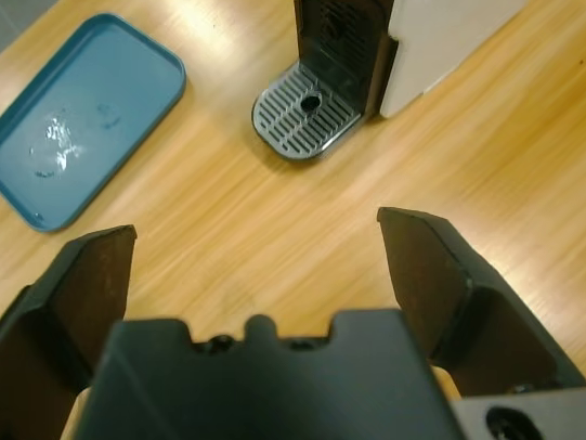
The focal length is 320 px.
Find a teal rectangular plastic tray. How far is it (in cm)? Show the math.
Pixel: (79, 114)
Endpoints: (9, 201), (150, 38)
Size in pixels = √((150 - 9)² + (201 - 38)²) = 216 px
True size ≈ 23.9 cm
Distance from the camera = focal length · true size / size in pixels = 320 · 23.9 / 216 = 35.4 cm
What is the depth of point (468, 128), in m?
0.28
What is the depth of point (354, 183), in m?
0.29
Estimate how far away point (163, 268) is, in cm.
31.3
